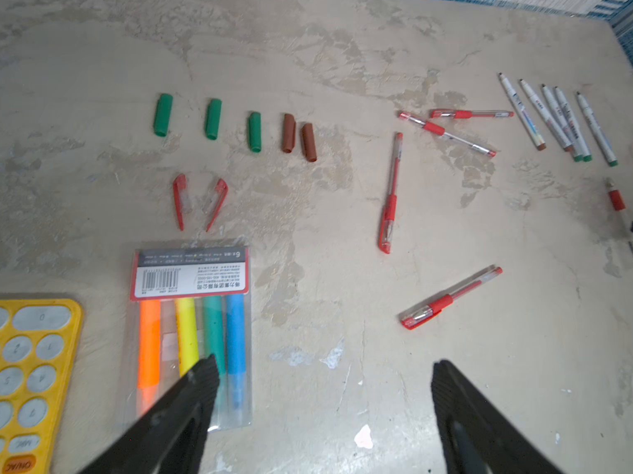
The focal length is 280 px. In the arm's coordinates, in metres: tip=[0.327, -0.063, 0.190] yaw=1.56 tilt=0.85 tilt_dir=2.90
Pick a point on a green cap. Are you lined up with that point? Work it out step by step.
Green cap: at (214, 107)
Going straight down, the gripper lands at: (279, 346)
Error right in the image ~ -0.080 m
Error up in the image ~ 0.221 m
Image right, in the arm's axes = (cos(yaw), sin(yaw)) = (cos(1.56), sin(1.56)) = (0.011, 1.000)
Image up, in the arm's axes = (-sin(yaw), cos(yaw)) = (-1.000, 0.011)
Move = error right * image right + error up * image up = -0.080 * (0.011, 1.000) + 0.221 * (-1.000, 0.011) = (-0.222, -0.078) m
Target = tip + move = (0.327, -0.063) + (-0.222, -0.078) = (0.105, -0.141) m
Distance to move = sqrt((-0.222)**2 + (-0.078)**2) = 0.235 m
Lined up (within 0.02 m)? 0.235 >= 0.02, so no
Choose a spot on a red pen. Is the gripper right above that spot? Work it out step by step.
Red pen: at (388, 214)
Going straight down, the gripper lands at: (279, 346)
Error right in the image ~ 0.115 m
Error up in the image ~ 0.127 m
Image right, in the arm's axes = (cos(yaw), sin(yaw)) = (cos(1.56), sin(1.56)) = (0.011, 1.000)
Image up, in the arm's axes = (-sin(yaw), cos(yaw)) = (-1.000, 0.011)
Move = error right * image right + error up * image up = 0.115 * (0.011, 1.000) + 0.127 * (-1.000, 0.011) = (-0.126, 0.116) m
Target = tip + move = (0.327, -0.063) + (-0.126, 0.116) = (0.201, 0.053) m
Distance to move = sqrt((-0.126)**2 + 0.116**2) = 0.171 m
Lined up (within 0.02 m)? 0.171 >= 0.02, so no
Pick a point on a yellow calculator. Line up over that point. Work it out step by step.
Yellow calculator: at (10, 342)
Going straight down, the gripper lands at: (279, 346)
Error right in the image ~ -0.191 m
Error up in the image ~ 0.007 m
Image right, in the arm's axes = (cos(yaw), sin(yaw)) = (cos(1.56), sin(1.56)) = (0.011, 1.000)
Image up, in the arm's axes = (-sin(yaw), cos(yaw)) = (-1.000, 0.011)
Move = error right * image right + error up * image up = -0.191 * (0.011, 1.000) + 0.007 * (-1.000, 0.011) = (-0.009, -0.191) m
Target = tip + move = (0.327, -0.063) + (-0.009, -0.191) = (0.318, -0.254) m
Distance to move = sqrt((-0.009)**2 + (-0.191)**2) = 0.191 m
Lined up to begin with (within 0.02 m)? 0.191 >= 0.02, so no
